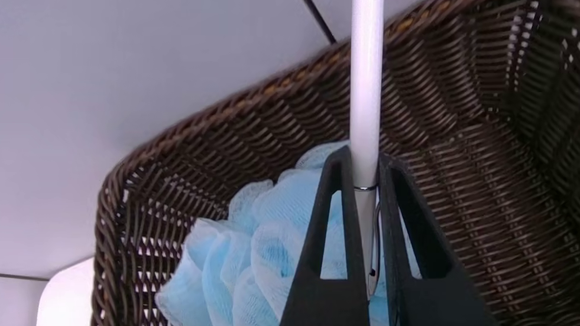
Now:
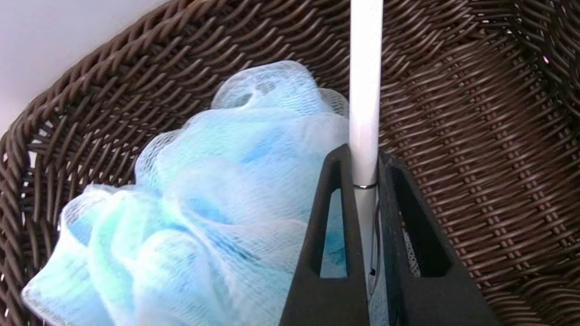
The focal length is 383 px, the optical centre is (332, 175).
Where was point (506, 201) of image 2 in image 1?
[502, 254]
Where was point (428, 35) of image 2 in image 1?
[445, 117]
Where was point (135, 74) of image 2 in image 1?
[216, 137]
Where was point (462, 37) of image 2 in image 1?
[471, 120]
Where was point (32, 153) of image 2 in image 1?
[126, 191]
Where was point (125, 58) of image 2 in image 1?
[213, 126]
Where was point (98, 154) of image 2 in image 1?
[177, 196]
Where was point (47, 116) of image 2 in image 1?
[145, 163]
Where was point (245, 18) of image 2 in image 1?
[307, 101]
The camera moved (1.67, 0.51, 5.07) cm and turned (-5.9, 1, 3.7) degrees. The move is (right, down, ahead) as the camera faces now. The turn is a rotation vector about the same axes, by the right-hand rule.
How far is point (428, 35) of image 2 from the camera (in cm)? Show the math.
Same point in image 1: (445, 117)
Lens distortion: small
Without the rotation = (445, 117) rotated by (5.9, -1, -3.7) degrees = (435, 69)
Disparity in y = 69 − 35 = 34 px
Pixels from centre = 69 − 175 = -106 px
Depth = (focal length × move down − pixels from centre × move ahead) / disparity = (383 × 0.51 − (-106) × 5.07) / 34 = (195.33 − (-537.42)) / 34 = 732.75 / 34 = 21.6 cm
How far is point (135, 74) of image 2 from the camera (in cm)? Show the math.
Same point in image 1: (216, 137)
Lens distortion: small
Without the rotation = (216, 137) rotated by (5.9, -1, -3.7) degrees = (203, 104)
Disparity in x = 203 − 135 = 68 px
Pixels from centre = 203 − 332 = -129 px
Depth = (focal length × move right − pixels from centre × move ahead) / disparity = (383 × 1.67 − (-129) × 5.07) / 68 = (639.61 − (-654.03)) / 68 = 1293.64 / 68 = 19.0 cm
